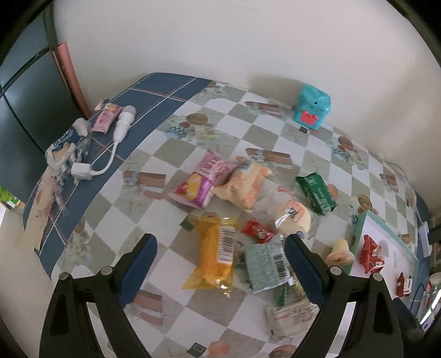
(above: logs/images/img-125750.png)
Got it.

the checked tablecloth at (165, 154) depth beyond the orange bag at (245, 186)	74 millimeters
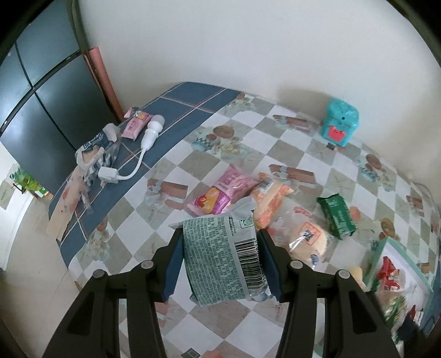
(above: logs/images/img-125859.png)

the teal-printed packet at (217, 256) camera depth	100 millimeters
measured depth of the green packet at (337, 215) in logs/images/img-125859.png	221 millimeters
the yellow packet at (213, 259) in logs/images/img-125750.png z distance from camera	186 millimeters
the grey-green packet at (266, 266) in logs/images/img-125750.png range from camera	193 millimeters
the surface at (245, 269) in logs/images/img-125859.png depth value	95 millimeters
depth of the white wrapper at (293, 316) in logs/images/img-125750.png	164 millimeters
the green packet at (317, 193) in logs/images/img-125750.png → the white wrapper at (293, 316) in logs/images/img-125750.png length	199 millimeters
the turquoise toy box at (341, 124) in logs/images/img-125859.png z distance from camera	274 millimeters
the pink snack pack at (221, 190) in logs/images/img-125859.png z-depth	253 millimeters
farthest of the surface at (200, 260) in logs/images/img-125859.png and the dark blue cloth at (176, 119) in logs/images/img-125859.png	The dark blue cloth at (176, 119) in logs/images/img-125859.png
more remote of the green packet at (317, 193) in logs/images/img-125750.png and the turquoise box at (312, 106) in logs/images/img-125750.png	The turquoise box
